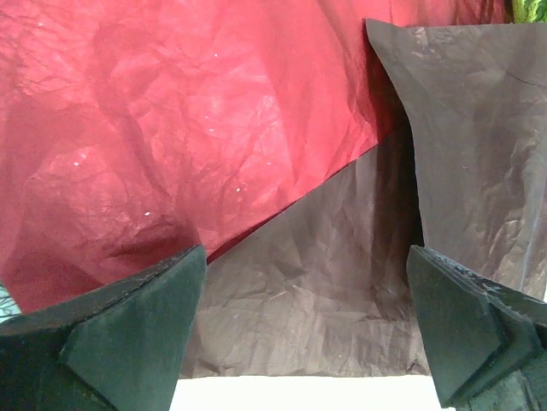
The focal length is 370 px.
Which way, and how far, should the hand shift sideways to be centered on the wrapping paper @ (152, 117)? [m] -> Left by 0.06 m
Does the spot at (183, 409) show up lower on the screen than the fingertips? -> Yes
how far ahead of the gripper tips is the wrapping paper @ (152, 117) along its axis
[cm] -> Approx. 3 cm
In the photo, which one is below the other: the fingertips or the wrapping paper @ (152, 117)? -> The fingertips
